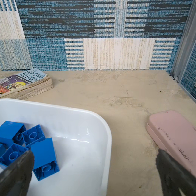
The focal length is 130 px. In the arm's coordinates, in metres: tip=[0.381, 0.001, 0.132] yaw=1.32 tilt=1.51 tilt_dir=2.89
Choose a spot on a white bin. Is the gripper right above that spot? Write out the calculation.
White bin: pixel (83, 151)
Going straight down, the gripper lands at: (96, 192)
Gap right in the image ≈ -0.024 m
Gap up in the image ≈ 0.079 m
Image right, in the arm's axes = (cos(yaw), sin(yaw)) = (cos(1.32), sin(1.32)) = (0.248, 0.969)
Image up, in the arm's axes = (-sin(yaw), cos(yaw)) = (-0.969, 0.248)
Move = gap right · image right + gap up · image up = -0.024 · (0.248, 0.969) + 0.079 · (-0.969, 0.248) = (-0.083, -0.004) m
New position = tip + move = (0.381, 0.001) + (-0.083, -0.004) = (0.298, -0.003) m
Distance to move = √((-0.083)² + (-0.004)²) = 0.083 m
Lined up (within 0.02 m)? 0.083 ≥ 0.02, so no
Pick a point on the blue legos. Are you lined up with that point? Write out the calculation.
Blue legos: pixel (44, 153)
Going straight down, the gripper lands at: (96, 192)
Gap right in the image ≈ -0.078 m
Gap up in the image ≈ 0.058 m
Image right, in the arm's axes = (cos(yaw), sin(yaw)) = (cos(1.32), sin(1.32)) = (0.248, 0.969)
Image up, in the arm's axes = (-sin(yaw), cos(yaw)) = (-0.969, 0.248)
Move = gap right · image right + gap up · image up = -0.078 · (0.248, 0.969) + 0.058 · (-0.969, 0.248) = (-0.076, -0.061) m
New position = tip + move = (0.381, 0.001) + (-0.076, -0.061) = (0.305, -0.060) m
Distance to move = √((-0.076)² + (-0.061)²) = 0.097 m
Lined up (within 0.02 m)? 0.097 ≥ 0.02, so no
